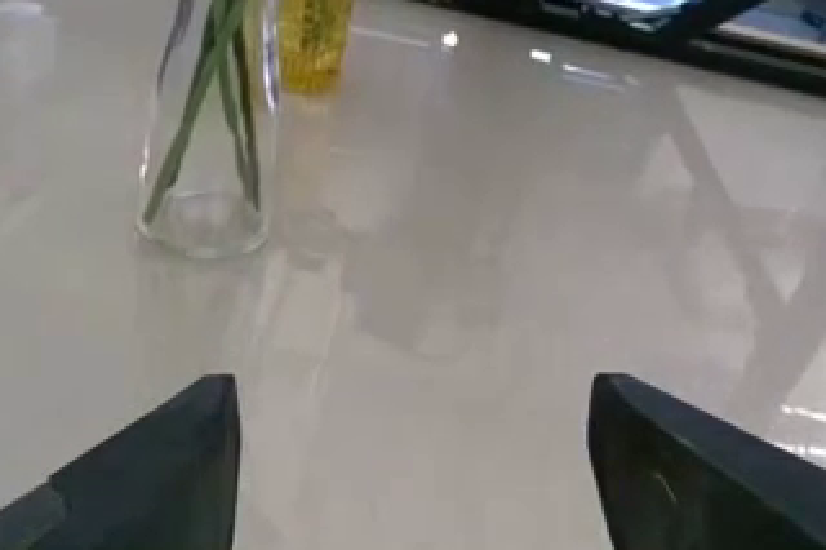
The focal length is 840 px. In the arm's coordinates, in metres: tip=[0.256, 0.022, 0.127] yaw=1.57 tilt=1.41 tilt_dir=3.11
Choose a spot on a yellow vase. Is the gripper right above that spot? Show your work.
Yellow vase: at (316, 14)
Spot straight below the gripper: below the image
Offset right in the image ≈ -0.018 m
Offset up in the image ≈ 0.398 m
Image right, in the arm's axes = (cos(yaw), sin(yaw)) = (cos(1.57), sin(1.57)) = (0.001, 1.000)
Image up, in the arm's axes = (-sin(yaw), cos(yaw)) = (-1.000, 0.001)
Move = offset right × image right + offset up × image up = -0.018 × (0.001, 1.000) + 0.398 × (-1.000, 0.001) = (-0.398, -0.018) m
New position = tip + move = (0.256, 0.022) + (-0.398, -0.018) = (-0.142, 0.004) m
Length of the move = √((-0.398)² + (-0.018)²) = 0.398 m
Lined up (within 0.02 m)? 0.398 ≥ 0.02, so no
